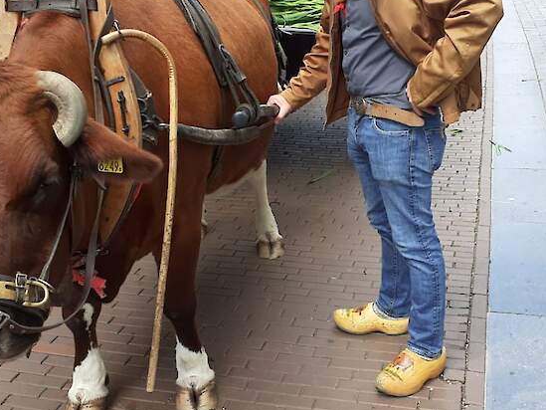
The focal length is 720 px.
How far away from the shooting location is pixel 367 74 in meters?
3.06

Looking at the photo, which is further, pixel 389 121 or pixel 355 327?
pixel 355 327

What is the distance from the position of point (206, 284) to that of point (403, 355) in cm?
157

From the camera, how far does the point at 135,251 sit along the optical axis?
2.99 metres

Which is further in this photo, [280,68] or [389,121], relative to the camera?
[280,68]

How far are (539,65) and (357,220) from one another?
17.8 ft

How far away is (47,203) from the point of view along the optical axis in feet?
6.91

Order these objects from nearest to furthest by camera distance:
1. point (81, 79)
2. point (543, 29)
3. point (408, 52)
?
point (81, 79) → point (408, 52) → point (543, 29)

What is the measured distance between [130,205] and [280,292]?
6.32 ft

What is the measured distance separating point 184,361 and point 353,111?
1406 mm

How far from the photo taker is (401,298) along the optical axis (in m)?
3.76

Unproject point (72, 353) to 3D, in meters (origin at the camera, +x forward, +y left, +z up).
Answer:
(3.85, 1.07, -0.79)

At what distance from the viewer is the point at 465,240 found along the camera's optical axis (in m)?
4.81

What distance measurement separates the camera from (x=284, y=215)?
5.48 meters

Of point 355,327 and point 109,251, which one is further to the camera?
point 355,327

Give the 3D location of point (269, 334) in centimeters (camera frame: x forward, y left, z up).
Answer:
(392, 2, -71)

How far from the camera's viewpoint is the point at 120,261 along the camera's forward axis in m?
2.95

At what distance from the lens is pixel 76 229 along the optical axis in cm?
233

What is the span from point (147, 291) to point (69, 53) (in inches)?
90.5

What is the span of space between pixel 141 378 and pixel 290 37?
2949mm

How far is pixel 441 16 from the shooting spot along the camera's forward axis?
2805 mm

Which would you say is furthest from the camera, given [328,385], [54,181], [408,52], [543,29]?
[543,29]

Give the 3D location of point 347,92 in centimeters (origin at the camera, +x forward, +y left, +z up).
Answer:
(339, -36, 54)
